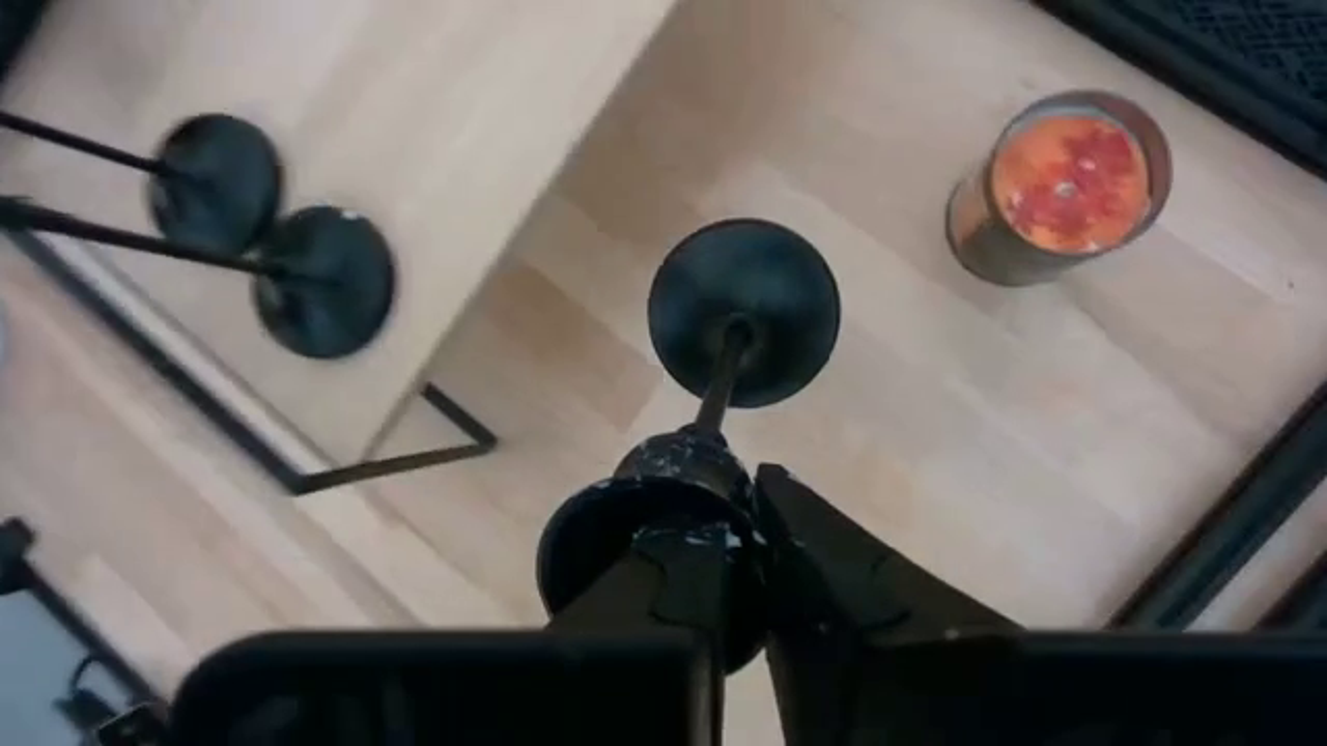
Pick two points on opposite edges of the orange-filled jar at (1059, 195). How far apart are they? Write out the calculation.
True span: about 7.4 cm
Edge pixels: (1019, 116), (1091, 258)
Span in the image = sqrt((1091 - 1019)^2 + (258 - 116)^2) = 159 px
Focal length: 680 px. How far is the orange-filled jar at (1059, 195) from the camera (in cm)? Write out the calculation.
Distance from the camera = focal length * true span / span in the image = 680 * 7.4 / 159 = 31.6 cm
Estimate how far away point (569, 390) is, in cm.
44.1
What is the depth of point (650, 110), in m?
0.435
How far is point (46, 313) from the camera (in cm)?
52.3
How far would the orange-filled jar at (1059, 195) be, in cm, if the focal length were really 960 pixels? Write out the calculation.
Distance from the camera = focal length * true span / span in the image = 960 * 7.4 / 159 = 44.7 cm
